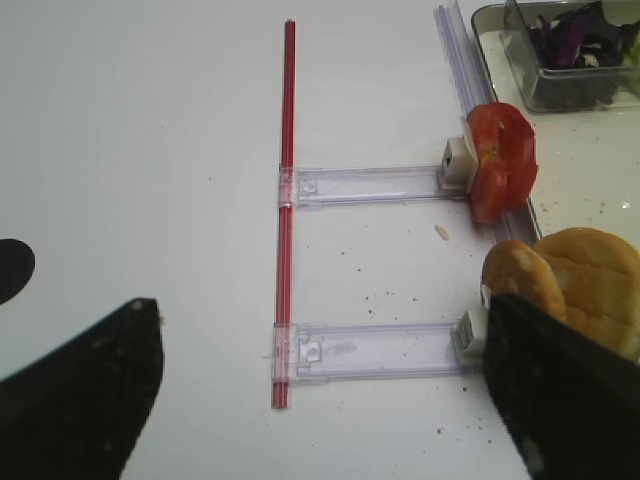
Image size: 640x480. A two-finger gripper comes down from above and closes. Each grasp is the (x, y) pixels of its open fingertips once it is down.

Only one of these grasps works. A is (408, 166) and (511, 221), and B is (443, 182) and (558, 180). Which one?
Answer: B

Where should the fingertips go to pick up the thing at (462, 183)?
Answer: [[440, 137], [544, 193]]

